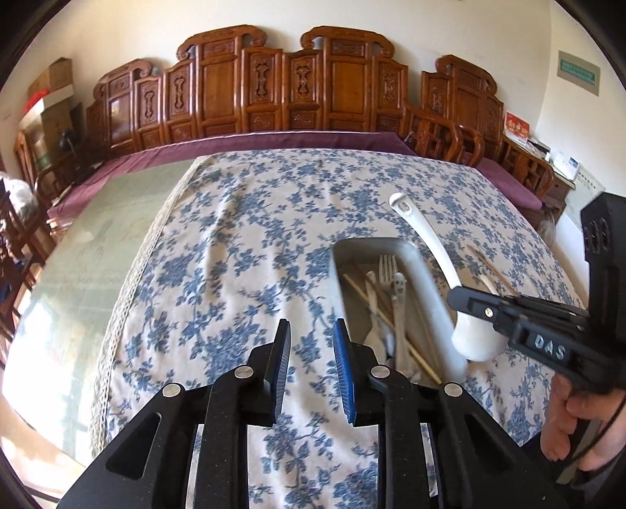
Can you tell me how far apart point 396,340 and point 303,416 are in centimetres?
13.8

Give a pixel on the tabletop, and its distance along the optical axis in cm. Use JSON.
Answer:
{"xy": [243, 243], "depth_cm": 38.0}

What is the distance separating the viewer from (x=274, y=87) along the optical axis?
3.334 ft

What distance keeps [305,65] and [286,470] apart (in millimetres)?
1495

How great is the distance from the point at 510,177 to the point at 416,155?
69.3 cm

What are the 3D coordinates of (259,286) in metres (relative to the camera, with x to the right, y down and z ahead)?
(-0.073, 0.027, 0.324)

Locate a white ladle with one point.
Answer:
(438, 259)

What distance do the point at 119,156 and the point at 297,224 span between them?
5.097ft

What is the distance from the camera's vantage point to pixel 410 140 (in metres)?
1.07

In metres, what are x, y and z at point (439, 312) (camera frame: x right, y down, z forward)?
(0.151, 0.055, 0.255)

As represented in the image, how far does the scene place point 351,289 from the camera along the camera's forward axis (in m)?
0.32

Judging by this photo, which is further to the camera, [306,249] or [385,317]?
[306,249]

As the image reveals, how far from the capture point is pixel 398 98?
1071mm

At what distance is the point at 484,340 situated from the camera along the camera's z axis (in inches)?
5.93

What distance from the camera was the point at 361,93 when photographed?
1.06m

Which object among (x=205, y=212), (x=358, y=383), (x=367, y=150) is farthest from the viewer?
(x=367, y=150)

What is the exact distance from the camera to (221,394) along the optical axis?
2.68 inches

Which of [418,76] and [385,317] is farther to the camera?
[418,76]

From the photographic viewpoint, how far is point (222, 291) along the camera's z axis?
1.029 ft
